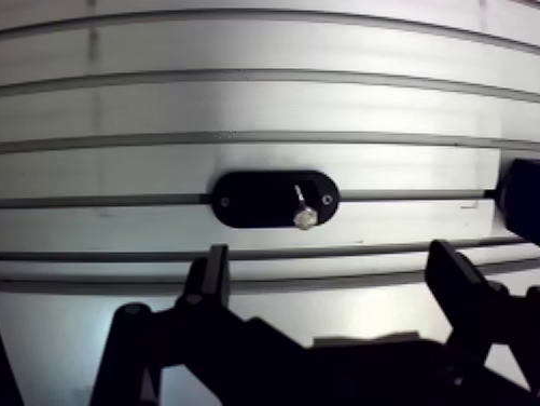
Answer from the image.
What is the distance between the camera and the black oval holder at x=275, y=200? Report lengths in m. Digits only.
0.330
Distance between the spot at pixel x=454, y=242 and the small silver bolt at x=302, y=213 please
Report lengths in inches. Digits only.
7.2
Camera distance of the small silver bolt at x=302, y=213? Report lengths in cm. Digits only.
29.3
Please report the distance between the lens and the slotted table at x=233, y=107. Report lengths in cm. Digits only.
31.9
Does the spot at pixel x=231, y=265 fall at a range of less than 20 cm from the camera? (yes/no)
No.
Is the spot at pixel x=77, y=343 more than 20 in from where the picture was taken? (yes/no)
No.
